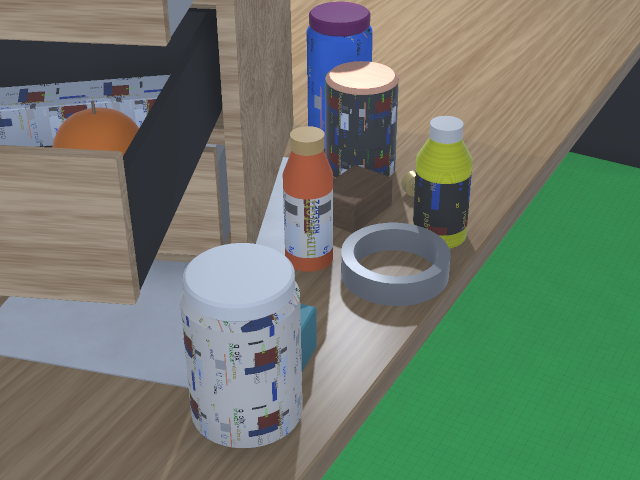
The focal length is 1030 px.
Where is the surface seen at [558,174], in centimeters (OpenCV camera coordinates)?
(54.6, -15.0, 236.6)

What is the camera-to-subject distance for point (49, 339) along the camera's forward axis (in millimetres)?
866

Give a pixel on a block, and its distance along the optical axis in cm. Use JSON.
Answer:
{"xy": [360, 197], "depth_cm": 99.3}

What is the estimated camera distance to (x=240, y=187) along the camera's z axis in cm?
90.8

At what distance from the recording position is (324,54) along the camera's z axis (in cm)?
107.3

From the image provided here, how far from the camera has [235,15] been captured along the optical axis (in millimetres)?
823

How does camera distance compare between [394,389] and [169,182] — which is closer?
[169,182]

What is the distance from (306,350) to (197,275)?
15.2 centimetres

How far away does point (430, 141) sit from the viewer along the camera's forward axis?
0.939m

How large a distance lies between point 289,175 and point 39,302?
0.247m

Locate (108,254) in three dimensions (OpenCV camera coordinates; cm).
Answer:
(-13.3, 0.9, 65.0)

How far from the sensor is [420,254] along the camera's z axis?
967 millimetres

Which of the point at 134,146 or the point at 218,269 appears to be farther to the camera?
the point at 218,269

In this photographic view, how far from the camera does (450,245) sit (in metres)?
0.977

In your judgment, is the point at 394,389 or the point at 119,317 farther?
the point at 394,389

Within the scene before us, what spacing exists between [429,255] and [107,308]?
0.295 metres

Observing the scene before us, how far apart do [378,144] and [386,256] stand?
13.8cm

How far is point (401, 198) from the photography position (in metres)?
1.056
